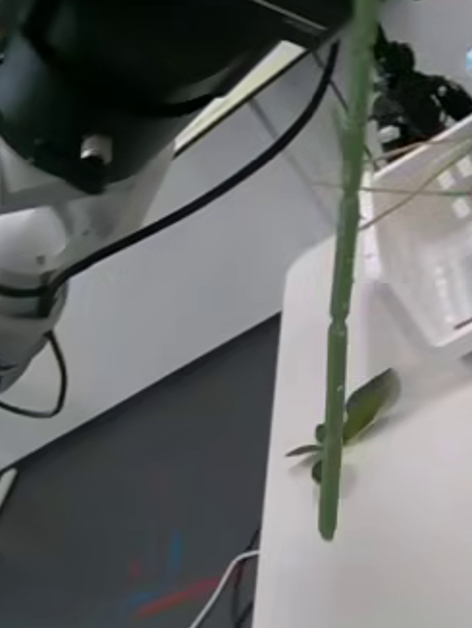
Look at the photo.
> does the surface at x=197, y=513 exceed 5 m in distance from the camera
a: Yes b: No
b
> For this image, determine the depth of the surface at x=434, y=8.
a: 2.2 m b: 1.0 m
a
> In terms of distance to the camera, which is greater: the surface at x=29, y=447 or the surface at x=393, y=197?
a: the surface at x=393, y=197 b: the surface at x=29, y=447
b
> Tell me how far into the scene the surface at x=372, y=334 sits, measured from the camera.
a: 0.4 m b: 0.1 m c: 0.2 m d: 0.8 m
d
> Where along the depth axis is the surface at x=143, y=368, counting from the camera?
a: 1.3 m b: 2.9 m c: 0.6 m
b
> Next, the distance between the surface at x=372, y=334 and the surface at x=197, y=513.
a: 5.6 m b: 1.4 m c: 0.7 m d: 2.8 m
b
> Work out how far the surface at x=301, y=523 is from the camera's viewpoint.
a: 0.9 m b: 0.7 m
b
